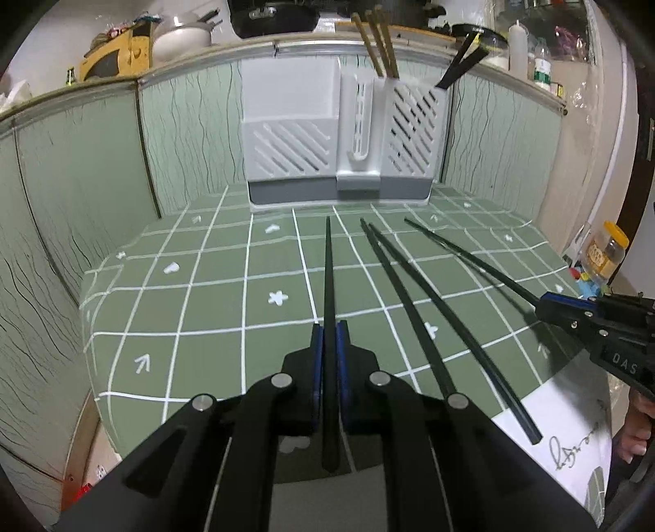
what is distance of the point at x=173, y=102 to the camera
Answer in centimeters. Its depth is about 49.5 cm.
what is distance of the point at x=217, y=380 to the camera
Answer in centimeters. Its depth is about 12.6 cm.
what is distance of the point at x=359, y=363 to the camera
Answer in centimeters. Its depth is about 8.4 cm.
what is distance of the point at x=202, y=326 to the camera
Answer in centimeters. Its depth is about 15.5 cm.
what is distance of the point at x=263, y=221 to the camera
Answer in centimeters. Its depth is about 26.8 cm.
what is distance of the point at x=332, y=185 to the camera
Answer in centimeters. Its depth is about 28.4 cm.
